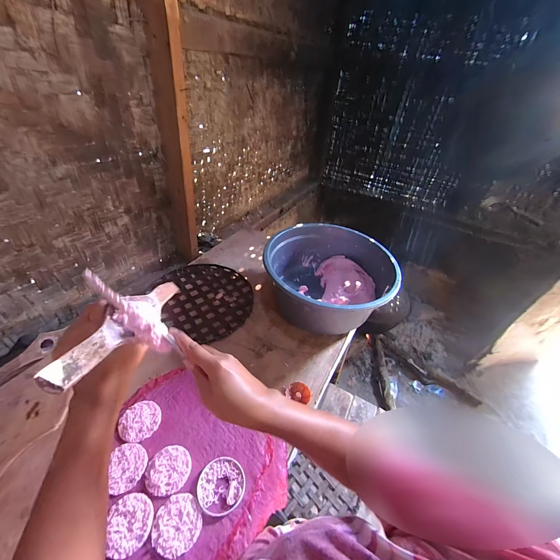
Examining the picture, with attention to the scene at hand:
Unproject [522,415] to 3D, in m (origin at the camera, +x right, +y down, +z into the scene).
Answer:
(1.566, 0.879, 1.644)

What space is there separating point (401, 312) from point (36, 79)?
1.823 meters

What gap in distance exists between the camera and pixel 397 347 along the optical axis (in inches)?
74.51

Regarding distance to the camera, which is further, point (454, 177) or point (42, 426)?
point (454, 177)

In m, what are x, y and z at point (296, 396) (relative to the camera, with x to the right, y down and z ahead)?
(0.041, 0.286, 0.625)

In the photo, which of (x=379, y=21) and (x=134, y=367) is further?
(x=379, y=21)

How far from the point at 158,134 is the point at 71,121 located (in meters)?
0.246

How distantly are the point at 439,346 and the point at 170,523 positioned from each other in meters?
1.986

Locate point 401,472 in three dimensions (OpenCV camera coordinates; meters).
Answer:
(0.792, 1.250, 1.655)

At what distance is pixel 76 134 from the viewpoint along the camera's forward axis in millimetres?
668

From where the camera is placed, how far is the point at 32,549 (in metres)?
0.242

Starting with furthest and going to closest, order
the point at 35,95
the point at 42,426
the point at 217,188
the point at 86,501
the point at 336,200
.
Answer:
the point at 336,200, the point at 217,188, the point at 35,95, the point at 42,426, the point at 86,501

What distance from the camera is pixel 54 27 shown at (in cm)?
54.5

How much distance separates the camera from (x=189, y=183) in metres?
0.908

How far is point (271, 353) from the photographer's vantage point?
74.2 cm

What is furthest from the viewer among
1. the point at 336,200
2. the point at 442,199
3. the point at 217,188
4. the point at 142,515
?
the point at 336,200

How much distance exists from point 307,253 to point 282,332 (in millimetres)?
353

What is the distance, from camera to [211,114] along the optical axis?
0.982 metres

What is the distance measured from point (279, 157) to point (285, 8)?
0.635 metres

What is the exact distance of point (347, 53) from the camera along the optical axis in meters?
1.617

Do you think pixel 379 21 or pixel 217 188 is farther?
pixel 379 21

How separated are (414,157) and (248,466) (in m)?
1.980

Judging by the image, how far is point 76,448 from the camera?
0.284 metres
